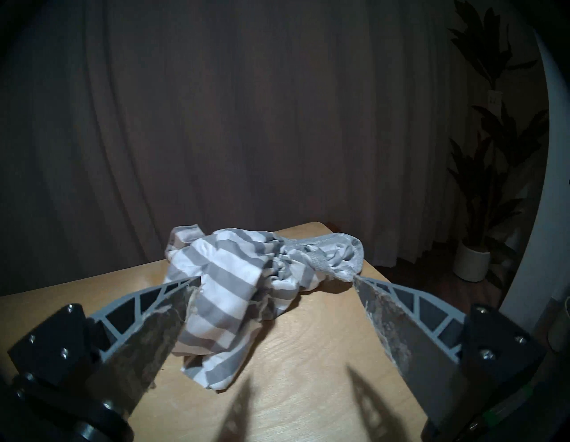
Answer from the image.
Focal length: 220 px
I'd like to know which is nearer the camera: the wooden table at (308, 371) or the surface at (100, 120).
Answer: The wooden table at (308, 371).
From where this photo was taken, how far away is the surface at (243, 396)? Roughly is fine. Write numbers in words.
Answer: Seventeen centimetres.
closest to cam between the surface at (94, 215) and the surface at (466, 107)?
Answer: The surface at (94, 215).
Is the surface at (319, 347) nearer to the point the photo was taken from than the surface at (383, 38)? Answer yes or no.
Answer: Yes.
Distance of the surface at (400, 143) from camera < 200 centimetres? Answer yes or no.
Answer: Yes.
how far away is the surface at (319, 347) from the wooden table at (308, 371)
Roughly is fine. Write numbers in words.
Answer: Three centimetres.
